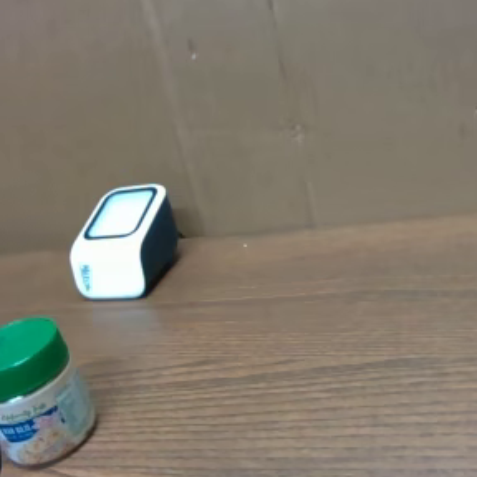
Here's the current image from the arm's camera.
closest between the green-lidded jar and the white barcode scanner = the green-lidded jar
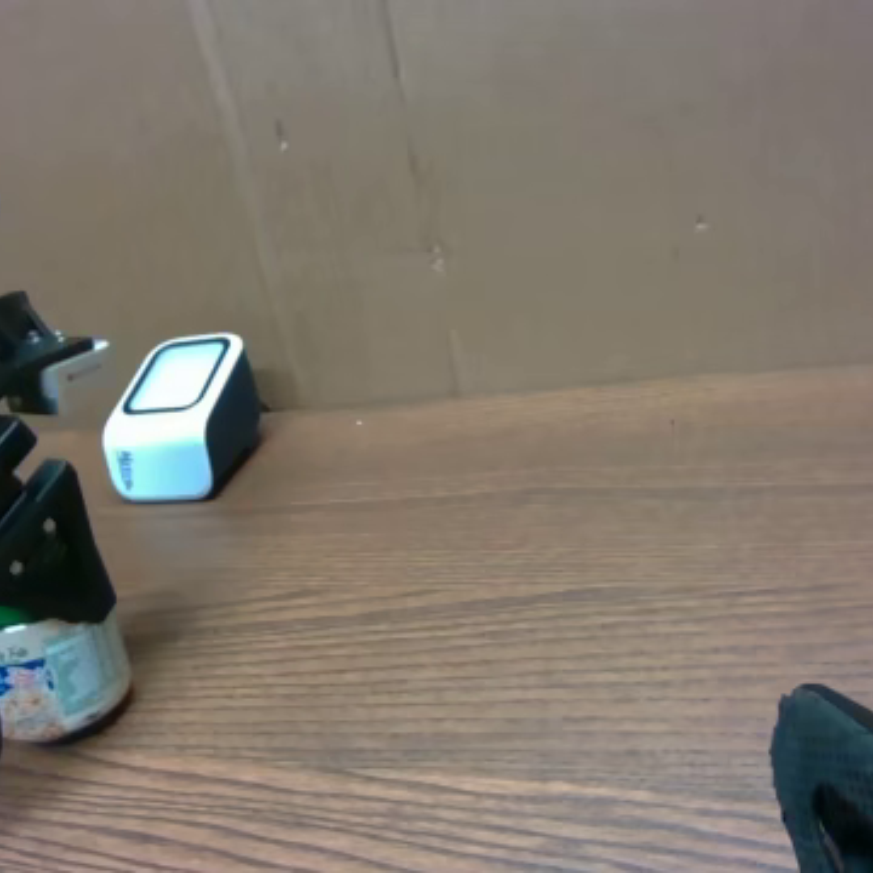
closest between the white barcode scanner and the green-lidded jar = the green-lidded jar
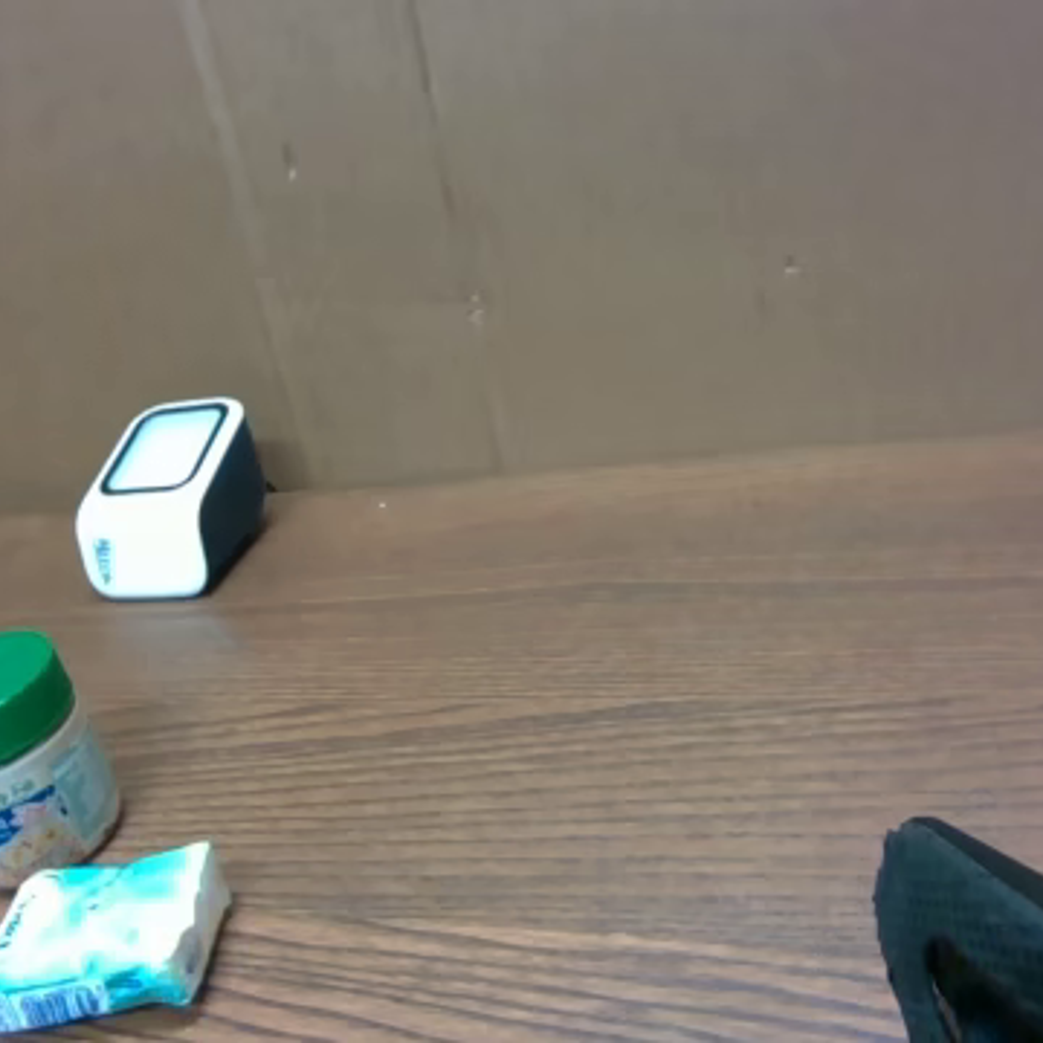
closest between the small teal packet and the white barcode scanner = the small teal packet
